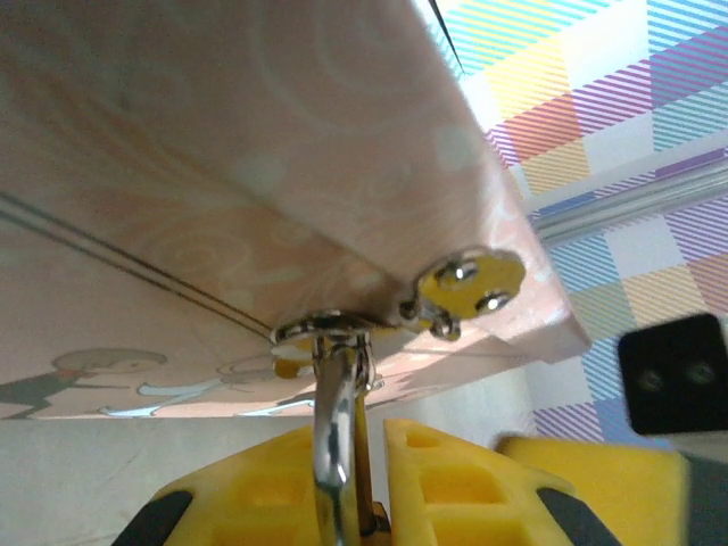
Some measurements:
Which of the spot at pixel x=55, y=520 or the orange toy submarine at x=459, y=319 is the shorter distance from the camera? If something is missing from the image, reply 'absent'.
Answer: absent
Find the real distance, not the image one, between the hasp at x=324, y=331 and the spot at pixel x=693, y=21. Measure in m. If something is missing from the image, reply 'absent'.
Answer: 0.630 m
